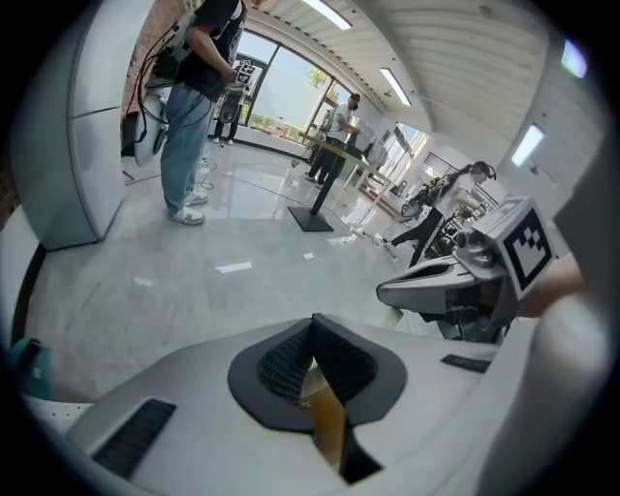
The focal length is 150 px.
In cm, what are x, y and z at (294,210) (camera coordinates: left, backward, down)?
(17.3, -142.6, -35.9)

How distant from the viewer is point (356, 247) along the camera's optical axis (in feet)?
4.854

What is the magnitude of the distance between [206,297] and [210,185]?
1135 millimetres

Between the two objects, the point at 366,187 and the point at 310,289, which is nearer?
the point at 310,289

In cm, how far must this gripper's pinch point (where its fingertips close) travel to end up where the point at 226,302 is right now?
67.8

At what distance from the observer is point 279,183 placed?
6.035 feet

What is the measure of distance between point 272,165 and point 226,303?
2.483 m

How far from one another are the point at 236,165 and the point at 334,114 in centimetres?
162.0

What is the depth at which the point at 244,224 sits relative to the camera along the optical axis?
1027 millimetres

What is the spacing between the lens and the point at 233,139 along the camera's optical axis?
264.9cm

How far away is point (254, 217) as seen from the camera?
1128 mm

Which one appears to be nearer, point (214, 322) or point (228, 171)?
point (214, 322)

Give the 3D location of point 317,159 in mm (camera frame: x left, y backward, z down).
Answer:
(-100, -2269, -1485)

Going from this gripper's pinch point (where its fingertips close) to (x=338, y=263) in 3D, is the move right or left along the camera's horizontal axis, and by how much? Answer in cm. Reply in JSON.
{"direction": "right", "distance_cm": 21.1}

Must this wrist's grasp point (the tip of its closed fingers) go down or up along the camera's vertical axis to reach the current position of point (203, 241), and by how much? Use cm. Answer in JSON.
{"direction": "up", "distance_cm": 8.3}

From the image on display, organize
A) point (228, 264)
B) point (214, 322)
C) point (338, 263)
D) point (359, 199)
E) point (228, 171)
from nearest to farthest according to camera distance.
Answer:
point (214, 322)
point (228, 264)
point (338, 263)
point (228, 171)
point (359, 199)

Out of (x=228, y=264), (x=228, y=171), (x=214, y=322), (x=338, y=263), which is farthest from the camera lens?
(x=228, y=171)

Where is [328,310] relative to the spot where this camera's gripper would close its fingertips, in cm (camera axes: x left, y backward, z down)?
(-9.5, -70.8, 32.3)

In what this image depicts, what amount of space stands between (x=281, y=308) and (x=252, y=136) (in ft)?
12.480

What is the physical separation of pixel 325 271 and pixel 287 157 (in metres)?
3.400

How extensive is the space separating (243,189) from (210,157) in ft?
3.456

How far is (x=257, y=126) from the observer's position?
2.808 metres

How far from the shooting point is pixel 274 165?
95.42 inches

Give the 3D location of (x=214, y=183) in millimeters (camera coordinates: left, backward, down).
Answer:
(963, -1237, -630)

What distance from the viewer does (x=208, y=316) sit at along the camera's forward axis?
1.739 feet

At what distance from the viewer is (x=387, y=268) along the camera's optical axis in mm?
1454

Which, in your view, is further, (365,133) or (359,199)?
(365,133)
